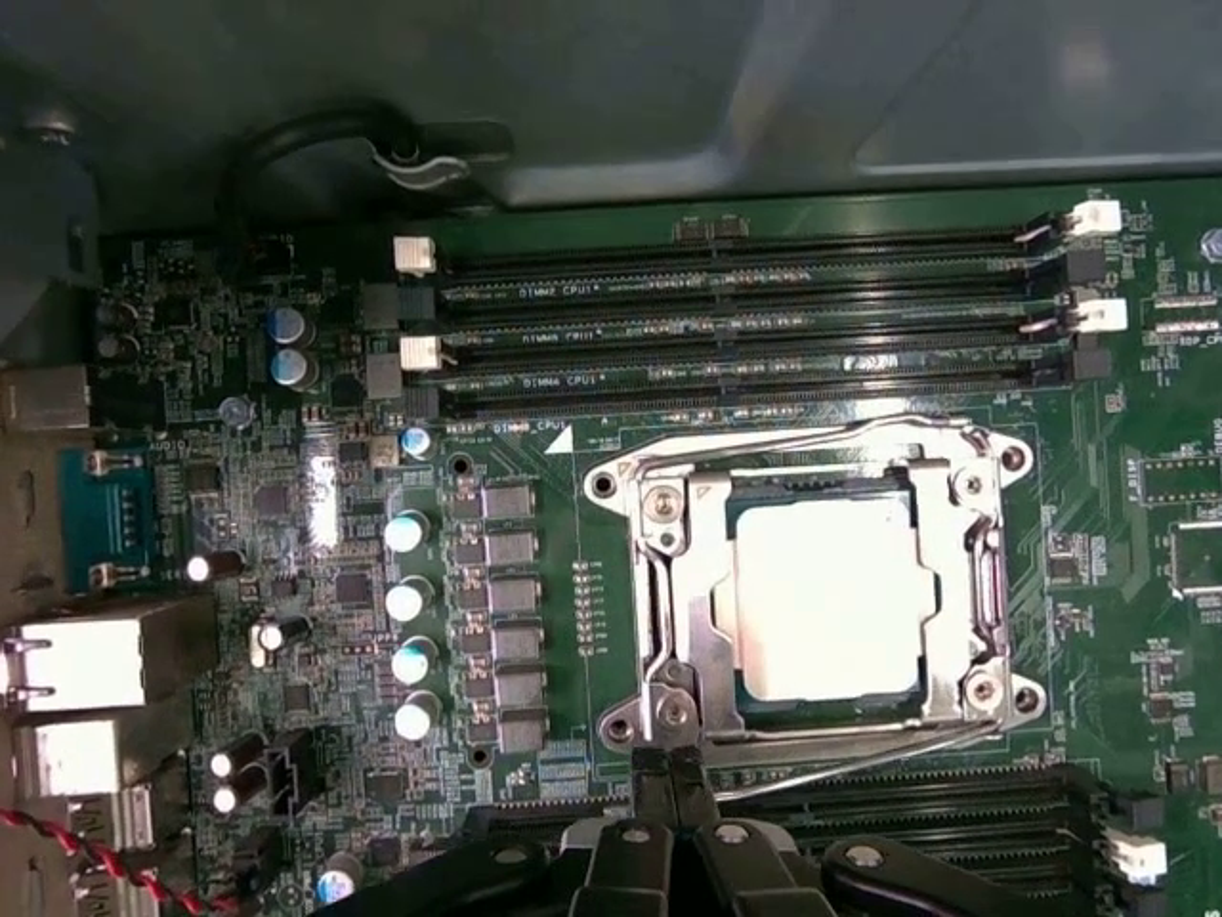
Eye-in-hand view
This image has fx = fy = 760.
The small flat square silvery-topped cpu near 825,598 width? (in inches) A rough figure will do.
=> 2
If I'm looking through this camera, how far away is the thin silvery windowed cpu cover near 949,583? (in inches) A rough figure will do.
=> 7
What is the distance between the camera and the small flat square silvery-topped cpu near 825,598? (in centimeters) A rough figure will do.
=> 16
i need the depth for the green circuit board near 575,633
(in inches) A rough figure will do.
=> 7
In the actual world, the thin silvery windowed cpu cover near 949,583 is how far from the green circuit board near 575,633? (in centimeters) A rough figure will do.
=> 8
